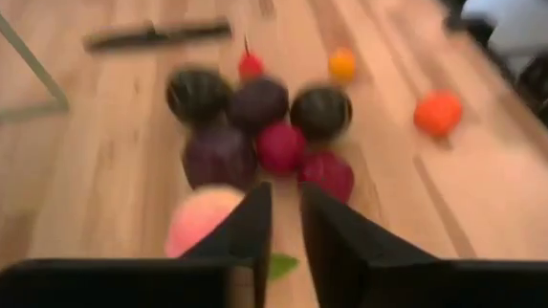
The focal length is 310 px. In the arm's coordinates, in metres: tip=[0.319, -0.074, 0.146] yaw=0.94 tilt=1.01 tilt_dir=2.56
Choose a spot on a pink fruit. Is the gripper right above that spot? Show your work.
Pink fruit: pixel (327, 171)
Spot straight below the gripper: (293, 296)
Offset right in the picture ~ 0.033 m
Offset up in the picture ~ 0.084 m
Picture right, in the arm's axes = (cos(yaw), sin(yaw)) = (cos(0.94), sin(0.94)) = (0.590, 0.808)
Picture up, in the arm's axes = (-sin(yaw), cos(yaw)) = (-0.808, 0.590)
Move = offset right * picture right + offset up * picture up = 0.033 * (0.590, 0.808) + 0.084 * (-0.808, 0.590) = (-0.048, 0.076) m
New position = tip + move = (0.319, -0.074) + (-0.048, 0.076) = (0.271, 0.002) m
Distance to move = sqrt((-0.048)**2 + 0.076**2) = 0.090 m
Lined up (within 0.02 m)? 0.090 >= 0.02, so no
